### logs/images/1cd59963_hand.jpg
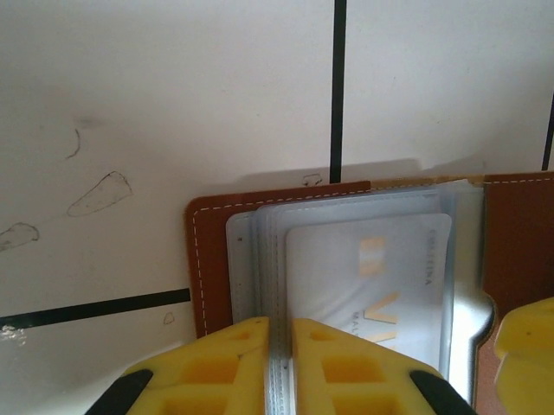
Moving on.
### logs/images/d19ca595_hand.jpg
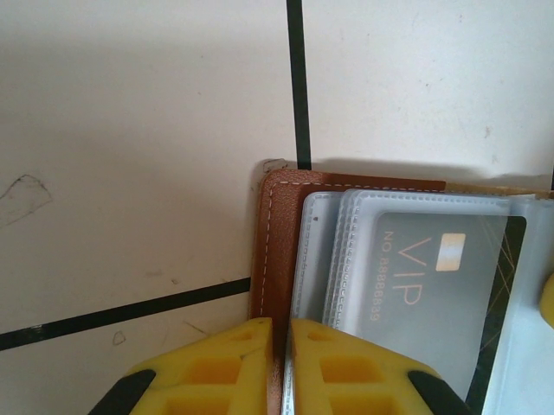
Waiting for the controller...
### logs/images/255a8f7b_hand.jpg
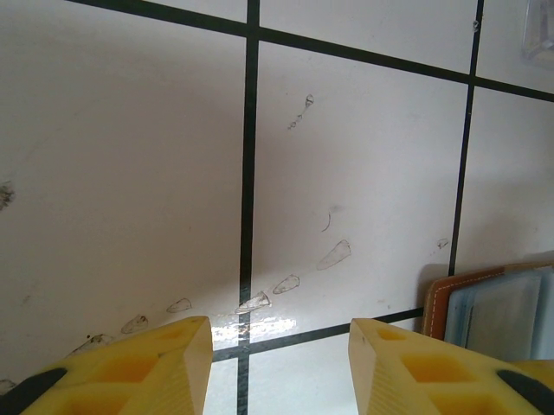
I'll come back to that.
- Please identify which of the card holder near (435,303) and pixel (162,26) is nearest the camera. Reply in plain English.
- Of the card holder near (435,303) and pixel (162,26), the camera is closer to pixel (162,26).
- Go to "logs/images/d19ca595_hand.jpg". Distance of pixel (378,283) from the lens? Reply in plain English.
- The z-distance from the camera to pixel (378,283) is 9.0 cm.
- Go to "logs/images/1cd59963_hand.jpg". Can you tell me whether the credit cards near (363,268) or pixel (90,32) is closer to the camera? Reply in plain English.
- Of the credit cards near (363,268) and pixel (90,32), the camera is closer to pixel (90,32).
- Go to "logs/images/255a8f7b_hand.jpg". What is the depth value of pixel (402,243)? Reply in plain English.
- The picture puts pixel (402,243) at a depth of 13.9 cm.
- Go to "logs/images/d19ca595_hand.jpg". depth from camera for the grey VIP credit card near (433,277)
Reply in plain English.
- In camera coordinates, the grey VIP credit card near (433,277) has a depth of 9.5 cm.
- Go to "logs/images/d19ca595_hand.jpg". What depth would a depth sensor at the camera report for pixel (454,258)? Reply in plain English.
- The depth of pixel (454,258) is 9.6 cm.
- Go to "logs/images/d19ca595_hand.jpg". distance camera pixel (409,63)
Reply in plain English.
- Pixel (409,63) appears at a camera distance of 9.3 cm.
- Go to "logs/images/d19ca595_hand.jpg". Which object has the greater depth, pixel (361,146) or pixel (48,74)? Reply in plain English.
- As for pixel (361,146) and pixel (48,74), the farther away is pixel (361,146).
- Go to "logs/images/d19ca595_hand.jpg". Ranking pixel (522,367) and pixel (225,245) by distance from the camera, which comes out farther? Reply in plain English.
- Measured from the camera, the farther of pixel (522,367) and pixel (225,245) is pixel (522,367).
